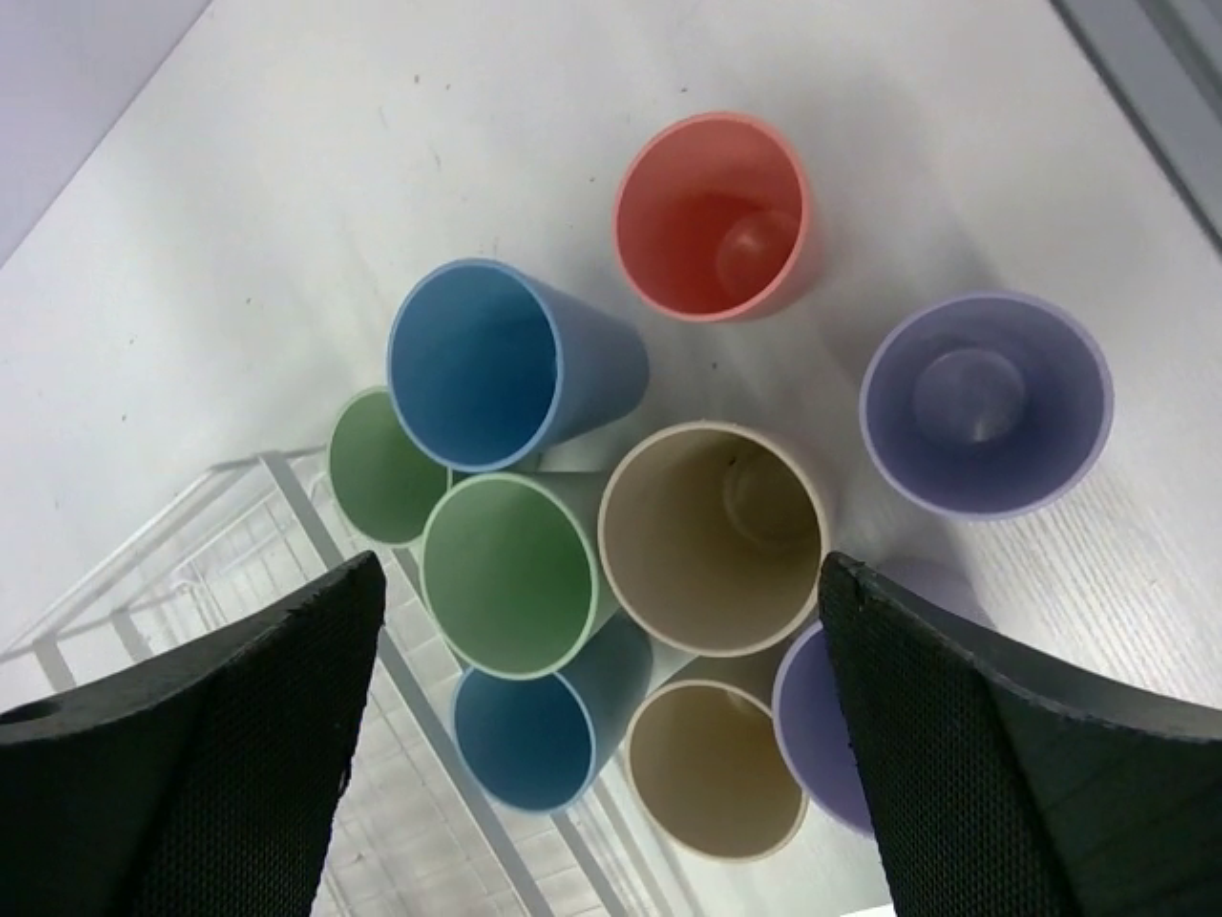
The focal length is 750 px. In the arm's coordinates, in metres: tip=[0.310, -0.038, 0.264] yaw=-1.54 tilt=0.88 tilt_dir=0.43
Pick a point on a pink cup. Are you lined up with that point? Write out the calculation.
Pink cup: pixel (718, 239)
Spot straight below the gripper: (815, 464)
Error right in the picture ~ -0.047 m
Error up in the picture ~ 0.116 m
Picture right, in the arm's axes = (cos(yaw), sin(yaw)) = (cos(-1.54), sin(-1.54)) = (0.031, -1.000)
Picture up, in the arm's axes = (-sin(yaw), cos(yaw)) = (1.000, 0.031)
Move = error right * picture right + error up * picture up = -0.047 * (0.031, -1.000) + 0.116 * (1.000, 0.031) = (0.115, 0.051) m
New position = tip + move = (0.310, -0.038) + (0.115, 0.051) = (0.425, 0.013) m
Length of the move = sqrt(0.115**2 + 0.051**2) = 0.126 m
Lined up (within 0.02 m)? 0.126 >= 0.02, so no
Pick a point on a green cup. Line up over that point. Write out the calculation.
Green cup: pixel (520, 593)
Spot straight below the gripper: (815, 464)
Error right in the picture ~ -0.128 m
Error up in the picture ~ -0.060 m
Picture right, in the arm's axes = (cos(yaw), sin(yaw)) = (cos(-1.54), sin(-1.54)) = (0.031, -1.000)
Picture up, in the arm's axes = (-sin(yaw), cos(yaw)) = (1.000, 0.031)
Move = error right * picture right + error up * picture up = -0.128 * (0.031, -1.000) + (-0.060) * (1.000, 0.031) = (-0.064, 0.126) m
New position = tip + move = (0.310, -0.038) + (-0.064, 0.126) = (0.246, 0.088) m
Length of the move = sqrt((-0.064)**2 + 0.126**2) = 0.141 m
Lined up before moving (within 0.02 m)? 0.141 >= 0.02, so no
